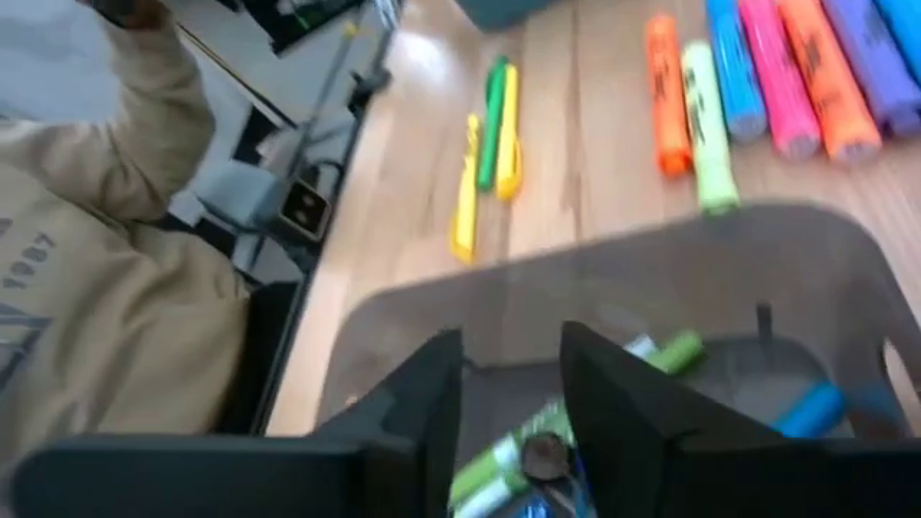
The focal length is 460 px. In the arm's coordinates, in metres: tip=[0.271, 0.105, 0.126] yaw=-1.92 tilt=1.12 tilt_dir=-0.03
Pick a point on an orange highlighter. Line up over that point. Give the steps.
Orange highlighter: pixel (845, 121)
Where the gripper would land: (653, 461)
Offset right in the image ~ 0.121 m
Offset up in the image ~ 0.124 m
Image right, in the arm's axes = (cos(yaw), sin(yaw)) = (cos(-1.92), sin(-1.92)) = (-0.342, -0.940)
Image up, in the arm's axes = (-sin(yaw), cos(yaw)) = (0.940, -0.342)
Move = offset right * image right + offset up * image up = 0.121 * (-0.342, -0.940) + 0.124 * (0.940, -0.342) = (0.075, -0.156) m
Goal = tip + move = (0.271, 0.105) + (0.075, -0.156) = (0.346, -0.051) m
Length of the move = sqrt(0.075**2 + (-0.156)**2) = 0.173 m
Already lined up (within 0.02 m)? 0.173 >= 0.02, so no
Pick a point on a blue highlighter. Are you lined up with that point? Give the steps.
Blue highlighter: pixel (813, 416)
Where the gripper would land: (653, 461)
Offset right in the image ~ 0.061 m
Offset up in the image ~ 0.005 m
Image right, in the arm's axes = (cos(yaw), sin(yaw)) = (cos(-1.92), sin(-1.92)) = (-0.342, -0.940)
Image up, in the arm's axes = (-sin(yaw), cos(yaw)) = (0.940, -0.342)
Move = offset right * image right + offset up * image up = 0.061 * (-0.342, -0.940) + 0.005 * (0.940, -0.342) = (-0.016, -0.059) m
Goal = tip + move = (0.271, 0.105) + (-0.016, -0.059) = (0.255, 0.046) m
Length of the move = sqrt((-0.016)**2 + (-0.059)**2) = 0.061 m
Lined up (within 0.02 m)? 0.061 >= 0.02, so no
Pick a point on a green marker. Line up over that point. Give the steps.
Green marker: pixel (497, 74)
Where the gripper would land: (653, 461)
Offset right in the image ~ -0.044 m
Offset up in the image ~ 0.306 m
Image right, in the arm's axes = (cos(yaw), sin(yaw)) = (cos(-1.92), sin(-1.92)) = (-0.342, -0.940)
Image up, in the arm's axes = (-sin(yaw), cos(yaw)) = (0.940, -0.342)
Move = offset right * image right + offset up * image up = -0.044 * (-0.342, -0.940) + 0.306 * (0.940, -0.342) = (0.303, -0.063) m
Goal = tip + move = (0.271, 0.105) + (0.303, -0.063) = (0.574, 0.042) m
Length of the move = sqrt(0.303**2 + (-0.063)**2) = 0.309 m
Already lined up (within 0.02 m)? 0.309 >= 0.02, so no
